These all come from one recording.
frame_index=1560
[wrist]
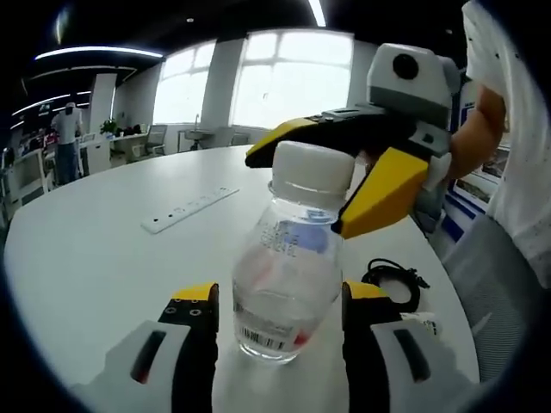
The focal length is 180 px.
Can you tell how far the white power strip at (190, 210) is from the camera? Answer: 35 cm
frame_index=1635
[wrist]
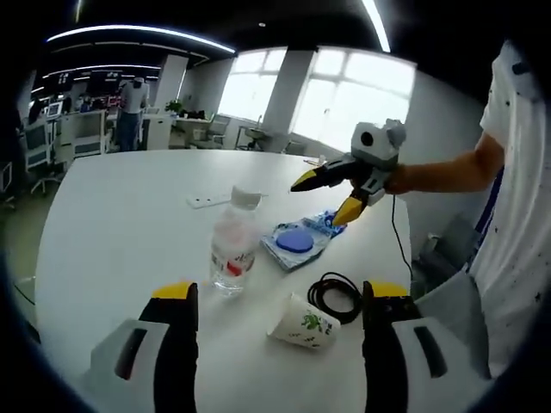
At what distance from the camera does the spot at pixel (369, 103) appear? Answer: 209 cm
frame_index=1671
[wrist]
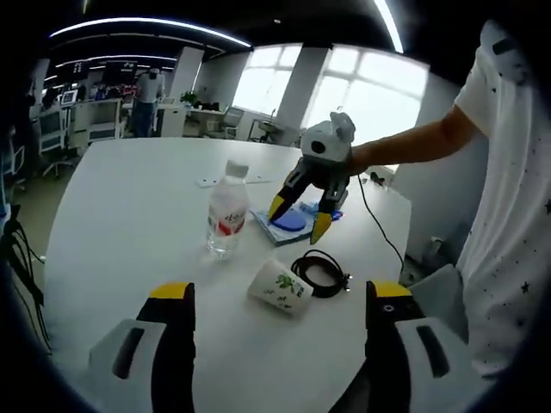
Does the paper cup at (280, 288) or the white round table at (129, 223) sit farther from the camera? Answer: the white round table
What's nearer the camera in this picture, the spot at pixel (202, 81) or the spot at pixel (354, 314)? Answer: the spot at pixel (354, 314)
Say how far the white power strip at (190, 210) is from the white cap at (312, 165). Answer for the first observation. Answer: 36 cm
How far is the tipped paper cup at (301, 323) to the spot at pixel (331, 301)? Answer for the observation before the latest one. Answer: 14 cm
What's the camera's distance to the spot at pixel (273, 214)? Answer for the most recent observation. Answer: 29 cm
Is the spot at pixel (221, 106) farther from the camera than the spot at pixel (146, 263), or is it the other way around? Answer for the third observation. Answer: the spot at pixel (221, 106)
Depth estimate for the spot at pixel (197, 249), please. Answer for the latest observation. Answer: 30 cm
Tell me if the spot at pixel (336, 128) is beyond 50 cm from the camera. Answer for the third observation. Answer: no
